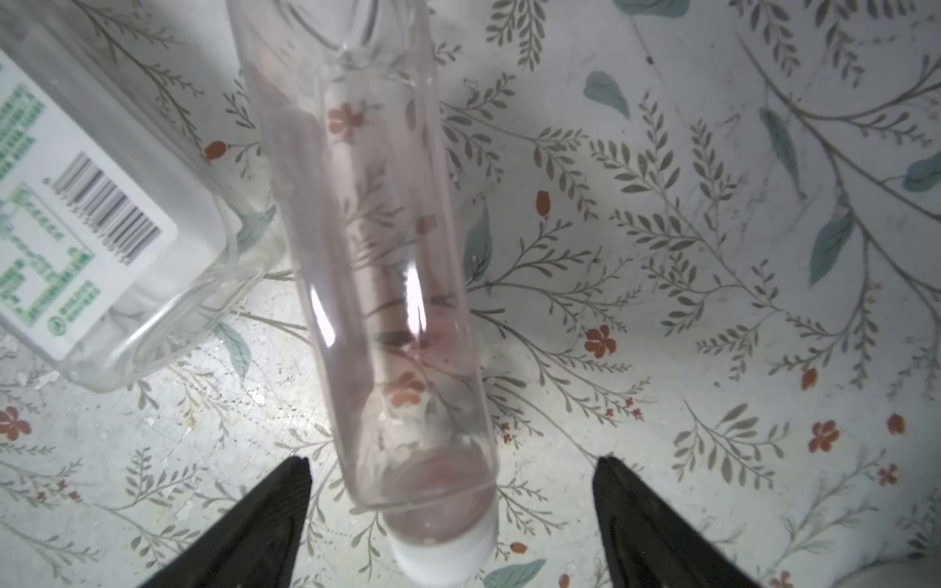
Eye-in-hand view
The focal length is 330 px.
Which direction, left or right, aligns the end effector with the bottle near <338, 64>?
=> The answer is left.
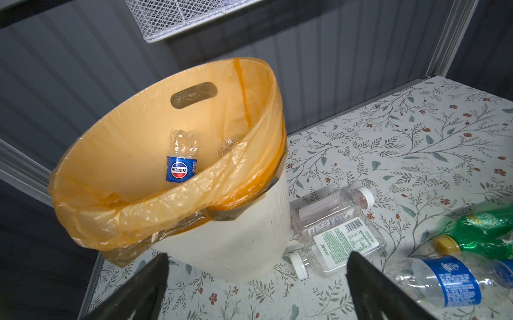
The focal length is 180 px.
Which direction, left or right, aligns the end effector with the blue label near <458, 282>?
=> The answer is right.
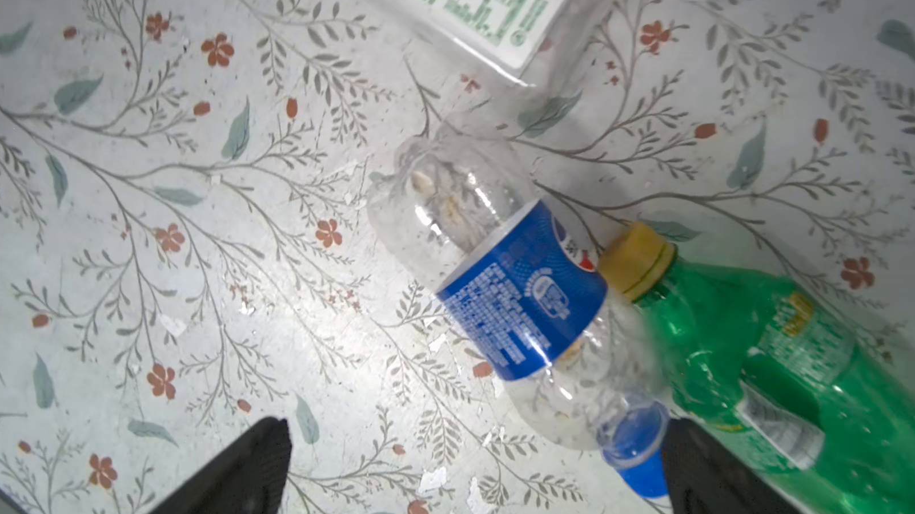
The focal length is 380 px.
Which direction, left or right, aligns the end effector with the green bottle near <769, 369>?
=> The answer is right.
